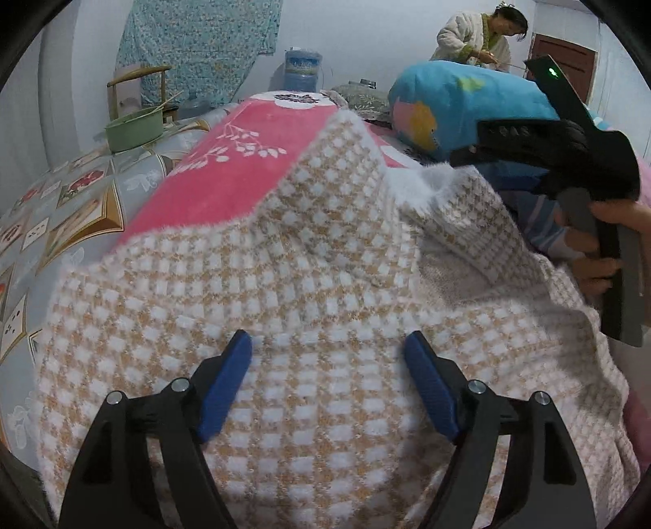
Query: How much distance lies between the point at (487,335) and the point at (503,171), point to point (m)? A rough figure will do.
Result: 0.29 meters
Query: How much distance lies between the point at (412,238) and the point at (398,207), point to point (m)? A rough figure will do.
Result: 0.03 meters
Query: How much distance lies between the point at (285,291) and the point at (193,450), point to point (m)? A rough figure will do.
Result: 0.09 meters
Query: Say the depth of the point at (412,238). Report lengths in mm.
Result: 176 millimeters
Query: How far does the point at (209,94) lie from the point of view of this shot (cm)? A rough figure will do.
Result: 132 centimeters
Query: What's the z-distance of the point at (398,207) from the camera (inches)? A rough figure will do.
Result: 8 inches
